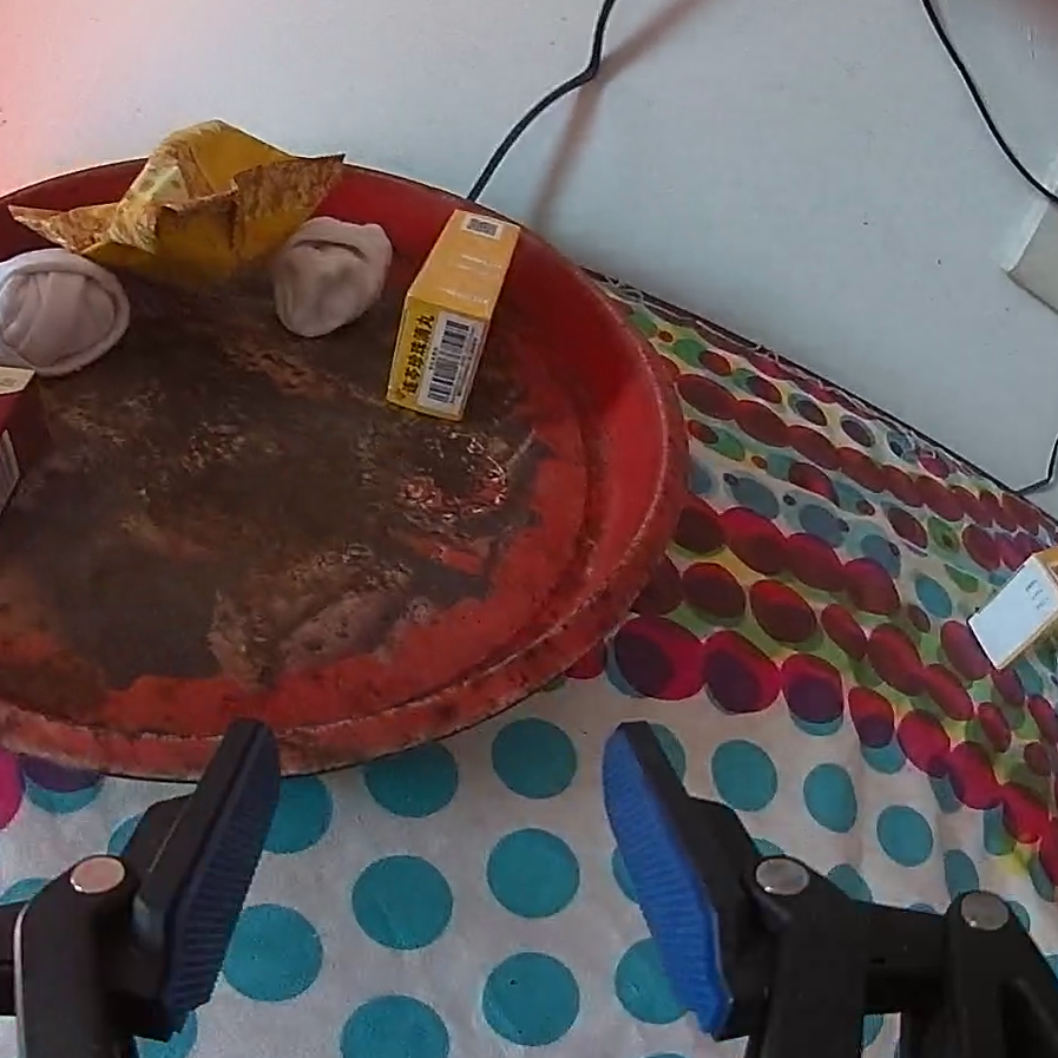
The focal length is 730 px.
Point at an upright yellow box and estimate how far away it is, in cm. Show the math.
Pixel: (458, 315)
Edge pixels: (405, 300), (488, 325)
Size in the image = √((488 - 405)² + (325 - 300)²) = 87 px
True size ≈ 3.0 cm
Distance = focal length · true size / size in the image = 730 · 3.0 / 87 = 25.2 cm
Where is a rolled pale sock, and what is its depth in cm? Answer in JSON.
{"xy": [51, 309], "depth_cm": 22.4}
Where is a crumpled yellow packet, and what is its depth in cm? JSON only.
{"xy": [204, 203], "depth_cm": 21.6}
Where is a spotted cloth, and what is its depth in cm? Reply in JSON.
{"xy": [452, 1023], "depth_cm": 14.3}
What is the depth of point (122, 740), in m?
0.134
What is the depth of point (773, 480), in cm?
30.1
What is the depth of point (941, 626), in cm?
26.5
